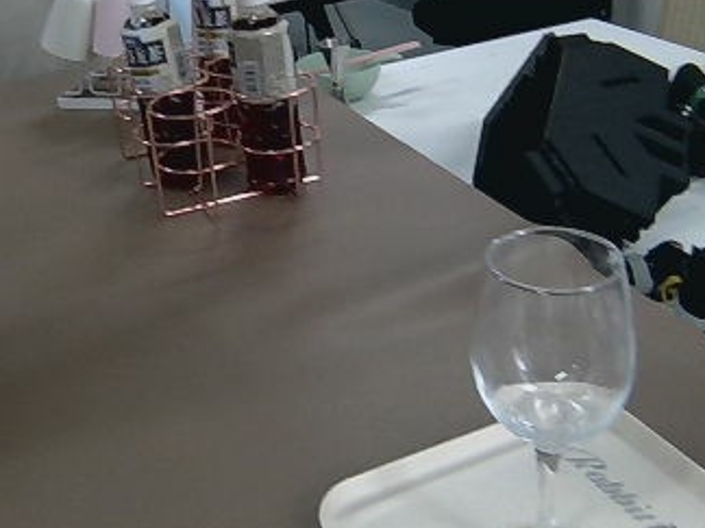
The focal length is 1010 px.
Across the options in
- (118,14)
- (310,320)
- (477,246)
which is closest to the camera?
(310,320)

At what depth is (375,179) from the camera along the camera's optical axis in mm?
1066

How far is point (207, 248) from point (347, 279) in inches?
5.85

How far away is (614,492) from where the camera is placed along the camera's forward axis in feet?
2.088

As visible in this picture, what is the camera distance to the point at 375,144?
1.151 m

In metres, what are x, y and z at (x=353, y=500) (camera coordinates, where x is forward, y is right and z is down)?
(0.632, 0.000, 0.145)

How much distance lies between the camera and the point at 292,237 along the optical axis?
3.137ft

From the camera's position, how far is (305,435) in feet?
2.291

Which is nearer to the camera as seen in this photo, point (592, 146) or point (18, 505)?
point (18, 505)

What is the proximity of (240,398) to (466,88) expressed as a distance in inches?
38.14

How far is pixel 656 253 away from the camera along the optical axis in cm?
102.5

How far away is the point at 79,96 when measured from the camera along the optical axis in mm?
1336

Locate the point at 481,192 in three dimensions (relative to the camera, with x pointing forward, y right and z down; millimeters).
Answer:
(1020, 128, -72)

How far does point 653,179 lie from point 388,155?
274 millimetres

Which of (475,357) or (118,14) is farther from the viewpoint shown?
(118,14)

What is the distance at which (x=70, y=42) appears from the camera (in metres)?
1.266

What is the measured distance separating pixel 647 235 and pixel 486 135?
219 millimetres

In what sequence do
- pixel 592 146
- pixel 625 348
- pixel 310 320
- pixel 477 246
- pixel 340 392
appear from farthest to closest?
pixel 592 146 → pixel 477 246 → pixel 310 320 → pixel 340 392 → pixel 625 348

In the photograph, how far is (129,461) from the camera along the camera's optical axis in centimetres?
68.1

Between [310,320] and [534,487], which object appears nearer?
[534,487]

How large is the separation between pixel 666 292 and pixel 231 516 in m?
0.547

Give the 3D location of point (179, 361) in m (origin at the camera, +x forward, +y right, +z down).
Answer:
(0.784, -0.135, 0.077)

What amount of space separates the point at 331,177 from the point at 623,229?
11.69 inches
